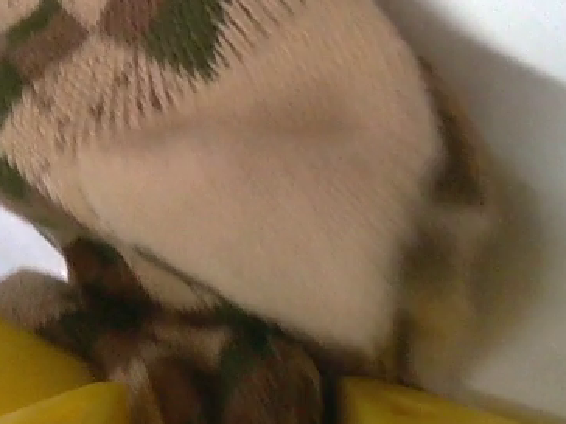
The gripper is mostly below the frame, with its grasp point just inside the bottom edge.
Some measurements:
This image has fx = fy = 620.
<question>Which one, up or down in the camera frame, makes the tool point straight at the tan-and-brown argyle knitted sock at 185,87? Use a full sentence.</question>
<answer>Per the wrist feed, pointing the jaws at the tan-and-brown argyle knitted sock at 185,87 needs a move up.</answer>
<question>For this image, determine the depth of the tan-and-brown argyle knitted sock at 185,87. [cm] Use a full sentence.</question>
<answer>By my estimate, the tan-and-brown argyle knitted sock at 185,87 is 8.2cm from the camera.</answer>
